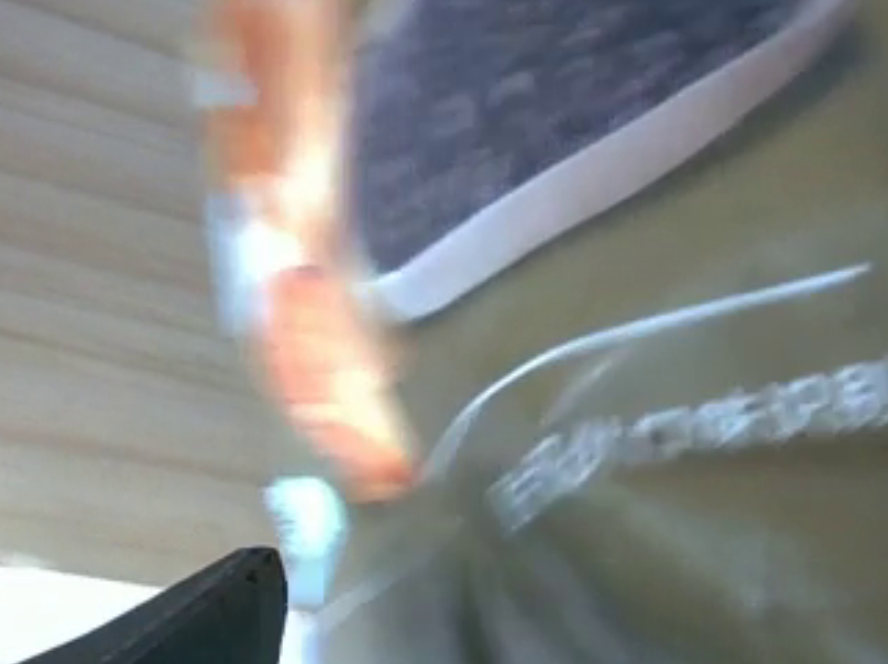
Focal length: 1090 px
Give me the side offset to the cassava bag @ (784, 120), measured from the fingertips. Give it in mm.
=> right by 17 mm
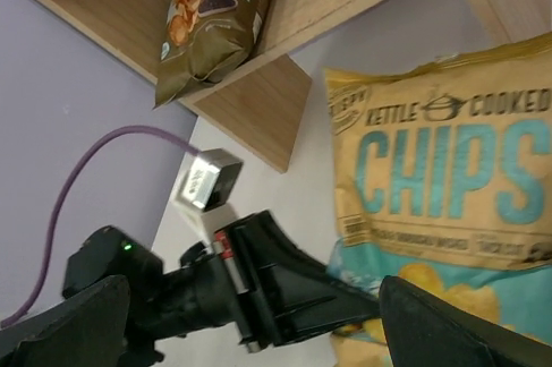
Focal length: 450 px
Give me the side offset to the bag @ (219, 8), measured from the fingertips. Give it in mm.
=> left by 38 mm
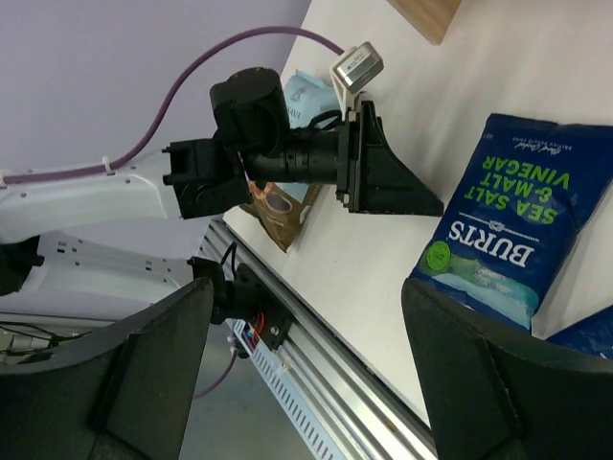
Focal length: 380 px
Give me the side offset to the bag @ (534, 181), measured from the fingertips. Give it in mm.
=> right by 201 mm
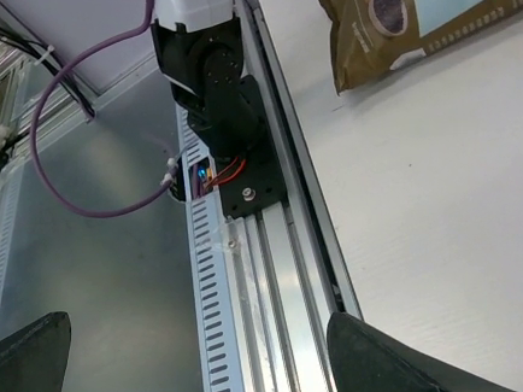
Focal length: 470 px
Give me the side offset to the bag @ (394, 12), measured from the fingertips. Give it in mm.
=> right by 170 mm
